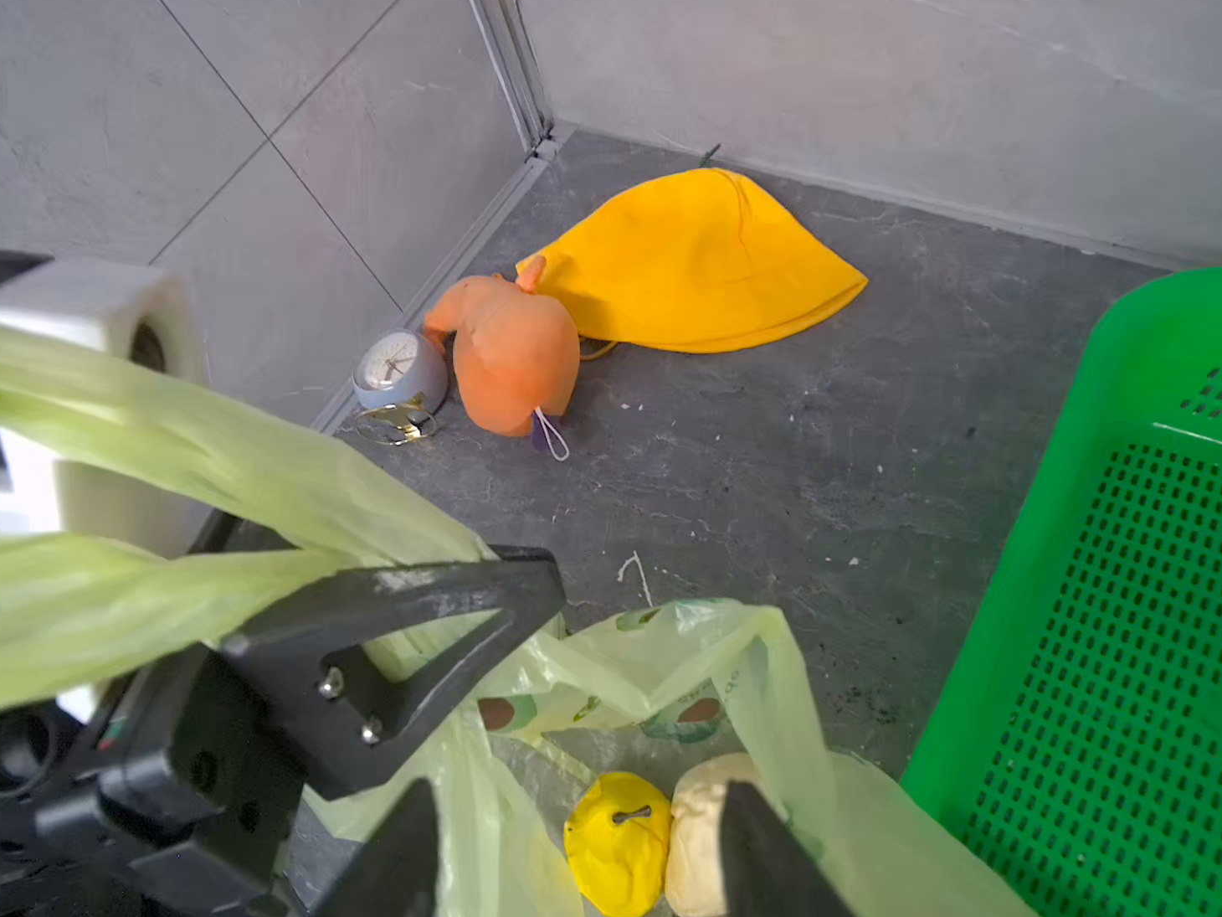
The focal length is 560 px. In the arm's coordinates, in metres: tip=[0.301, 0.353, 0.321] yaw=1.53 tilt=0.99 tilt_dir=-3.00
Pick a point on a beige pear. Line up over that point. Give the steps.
Beige pear: pixel (698, 837)
Spot straight below the gripper: (727, 813)
Gap right in the image ≈ -0.010 m
Gap up in the image ≈ -0.010 m
Image right, in the arm's axes = (cos(yaw), sin(yaw)) = (cos(1.53), sin(1.53)) = (0.041, 0.999)
Image up, in the arm's axes = (-sin(yaw), cos(yaw)) = (-0.999, 0.041)
Move = gap right * image right + gap up * image up = -0.010 * (0.041, 0.999) + (-0.010) * (-0.999, 0.041) = (0.010, -0.010) m
New position = tip + move = (0.301, 0.353) + (0.010, -0.010) = (0.311, 0.343) m
Distance to move = sqrt(0.010^2 + (-0.010)^2) = 0.014 m
Lined up to begin with (within 0.02 m)? 0.014 < 0.02, so yes
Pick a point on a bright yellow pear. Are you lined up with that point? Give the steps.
Bright yellow pear: pixel (616, 847)
Spot straight below the gripper: (727, 813)
Gap right in the image ≈ -0.050 m
Gap up in the image ≈ -0.014 m
Image right, in the arm's axes = (cos(yaw), sin(yaw)) = (cos(1.53), sin(1.53)) = (0.041, 0.999)
Image up, in the arm's axes = (-sin(yaw), cos(yaw)) = (-0.999, 0.041)
Move = gap right * image right + gap up * image up = -0.050 * (0.041, 0.999) + (-0.014) * (-0.999, 0.041) = (0.012, -0.051) m
New position = tip + move = (0.301, 0.353) + (0.012, -0.051) = (0.313, 0.302) m
Distance to move = sqrt(0.012^2 + (-0.051)^2) = 0.052 m
Lined up (within 0.02 m)? 0.052 >= 0.02, so no
